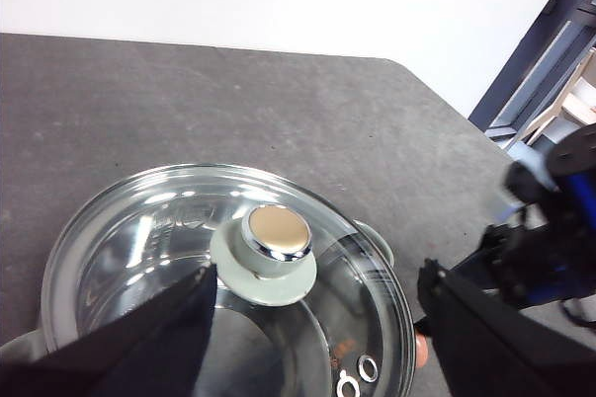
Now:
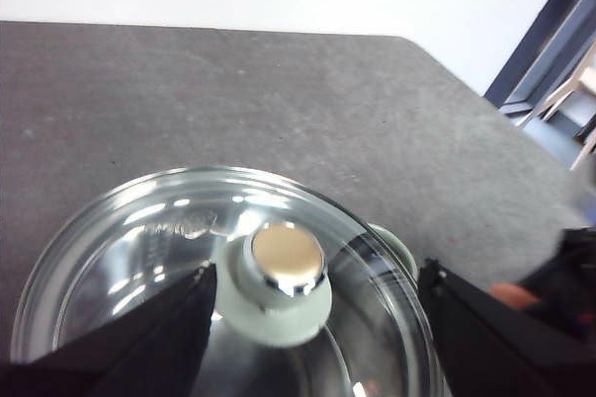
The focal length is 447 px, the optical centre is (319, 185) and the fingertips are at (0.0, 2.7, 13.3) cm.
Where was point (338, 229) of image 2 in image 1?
[325, 223]
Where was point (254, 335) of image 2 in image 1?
[250, 296]
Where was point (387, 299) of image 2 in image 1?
[365, 280]
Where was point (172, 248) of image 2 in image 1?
[174, 237]
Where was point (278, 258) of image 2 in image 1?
[271, 232]
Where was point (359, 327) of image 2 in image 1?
[340, 306]
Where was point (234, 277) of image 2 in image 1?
[233, 249]
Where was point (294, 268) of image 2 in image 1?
[284, 240]
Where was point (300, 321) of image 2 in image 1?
[289, 286]
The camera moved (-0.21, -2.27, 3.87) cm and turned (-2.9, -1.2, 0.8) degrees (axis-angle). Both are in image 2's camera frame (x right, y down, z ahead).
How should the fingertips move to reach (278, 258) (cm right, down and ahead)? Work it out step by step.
In image 1: (271, 232)
Lens distortion: small
Without the rotation = (271, 232) rotated by (2.9, 1.2, -0.8) degrees = (281, 210)
Disparity in y = 210 - 258 = -48 px
Pixels from centre = 210 - 185 = 25 px
Depth = (focal length * move down - pixels from centre * move ahead) / disparity = (447 * (-2.27) - 25 * 3.87) / (-48) = (-1014.69 - 96.75) / (-48) = -1111.44 / (-48) = 23.2 cm
Right of the camera = (x - centre x) * depth / focal length = (278 - 319) * 23.2 / 447 = -2.1 cm
Down from the camera = (y - centre y) * depth / focal length = (258 - 185) * 23.2 / 447 = 3.8 cm
Offset = (right, down, depth) - fingertips = (-2.1, 3.8, 23.2) - (0.0, 2.7, 13.3) = (-2.1, 1.1, 9.9) cm
Between the fingers? no
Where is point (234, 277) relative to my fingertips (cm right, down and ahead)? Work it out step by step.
In image 1: (233, 249)
Lens distortion: small
Without the rotation = (233, 249) rotated by (2.9, 1.2, -0.8) degrees = (244, 227)
Disparity in y = 227 - 277 = -50 px
Pixels from centre = 227 - 185 = 42 px
Depth = (focal length * move down - pixels from centre * move ahead) / disparity = (447 * (-2.27) - 42 * 3.87) / (-50) = (-1014.69 - 162.54) / (-50) = -1177.23 / (-50) = 23.5 cm
Right of the camera = (x - centre x) * depth / focal length = (234 - 319) * 23.5 / 447 = -4.5 cm
Down from the camera = (y - centre y) * depth / focal length = (277 - 185) * 23.5 / 447 = 4.8 cm
Offset = (right, down, depth) - fingertips = (-4.5, 4.8, 23.5) - (0.0, 2.7, 13.3) = (-4.5, 2.1, 10.2) cm
Between the fingers? no
